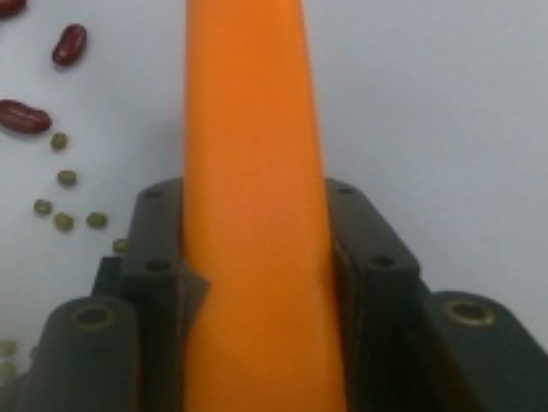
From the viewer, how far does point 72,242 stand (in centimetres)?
14.3

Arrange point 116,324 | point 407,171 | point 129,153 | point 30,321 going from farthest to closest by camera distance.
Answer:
point 407,171, point 129,153, point 30,321, point 116,324

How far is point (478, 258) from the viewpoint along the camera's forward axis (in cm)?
17.2

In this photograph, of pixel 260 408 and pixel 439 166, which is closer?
pixel 260 408

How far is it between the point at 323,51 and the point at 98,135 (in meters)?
0.081

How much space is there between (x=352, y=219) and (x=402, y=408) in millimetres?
28

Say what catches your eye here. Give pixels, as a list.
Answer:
- handle [255,74]

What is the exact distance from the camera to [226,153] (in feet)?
0.274

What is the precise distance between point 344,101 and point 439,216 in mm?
46

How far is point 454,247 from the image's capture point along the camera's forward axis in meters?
0.171

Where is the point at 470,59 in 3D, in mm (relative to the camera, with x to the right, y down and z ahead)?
(67, -51, 207)

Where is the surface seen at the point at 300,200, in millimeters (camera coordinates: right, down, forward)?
(3, -1, 84)

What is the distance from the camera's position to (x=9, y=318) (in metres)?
0.131

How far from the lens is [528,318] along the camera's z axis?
168 mm

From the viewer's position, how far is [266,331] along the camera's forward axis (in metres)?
0.077

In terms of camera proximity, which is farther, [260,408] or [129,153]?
[129,153]

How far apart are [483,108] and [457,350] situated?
14.8 cm

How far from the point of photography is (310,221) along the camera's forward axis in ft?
0.274
